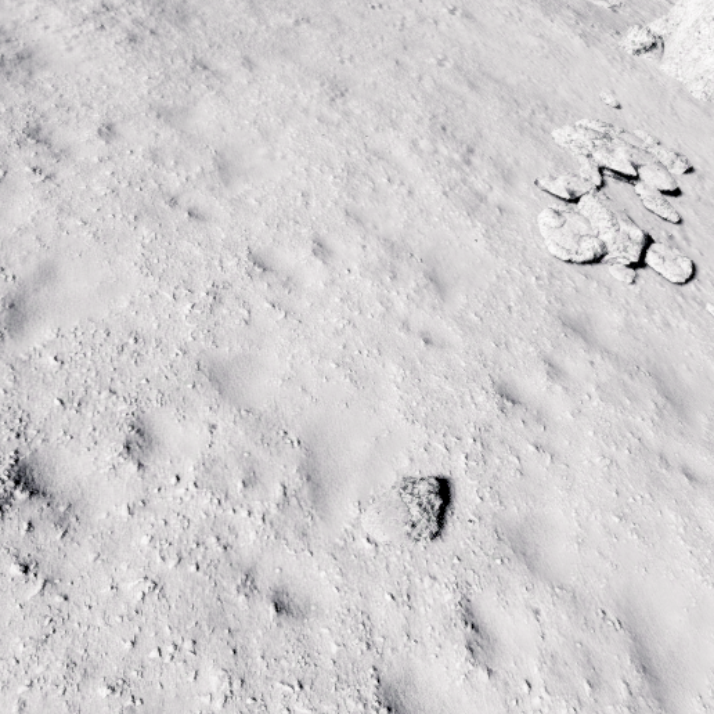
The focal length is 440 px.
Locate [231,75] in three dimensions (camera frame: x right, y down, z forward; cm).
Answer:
(-271, -600, 978)

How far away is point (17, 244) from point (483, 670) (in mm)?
7605

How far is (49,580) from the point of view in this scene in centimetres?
377

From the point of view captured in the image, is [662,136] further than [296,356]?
Yes

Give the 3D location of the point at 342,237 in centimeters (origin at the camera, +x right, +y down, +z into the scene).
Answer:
(-27, -202, 772)

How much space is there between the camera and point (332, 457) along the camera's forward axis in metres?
5.29

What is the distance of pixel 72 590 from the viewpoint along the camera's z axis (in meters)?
3.77

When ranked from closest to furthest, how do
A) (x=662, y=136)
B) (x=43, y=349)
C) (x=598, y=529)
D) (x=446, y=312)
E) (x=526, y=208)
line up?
(x=43, y=349)
(x=598, y=529)
(x=446, y=312)
(x=526, y=208)
(x=662, y=136)

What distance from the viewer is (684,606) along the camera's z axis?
5.31 m

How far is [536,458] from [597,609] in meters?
1.85

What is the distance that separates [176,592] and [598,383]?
21.7 ft

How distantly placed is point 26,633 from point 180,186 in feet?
21.1

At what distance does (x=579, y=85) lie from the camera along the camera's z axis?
14457mm

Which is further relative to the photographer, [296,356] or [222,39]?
[222,39]

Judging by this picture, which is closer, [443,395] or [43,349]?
[43,349]

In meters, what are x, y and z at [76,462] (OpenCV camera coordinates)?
(-2.95, 1.12, 4.47)

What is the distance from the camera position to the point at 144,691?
3.49m

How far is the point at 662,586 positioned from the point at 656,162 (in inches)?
400

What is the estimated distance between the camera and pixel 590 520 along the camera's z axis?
18.6ft

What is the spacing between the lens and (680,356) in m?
7.97

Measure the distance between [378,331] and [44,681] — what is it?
5313mm

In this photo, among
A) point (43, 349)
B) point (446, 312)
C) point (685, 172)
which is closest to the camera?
point (43, 349)

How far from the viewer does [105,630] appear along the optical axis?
3.67m
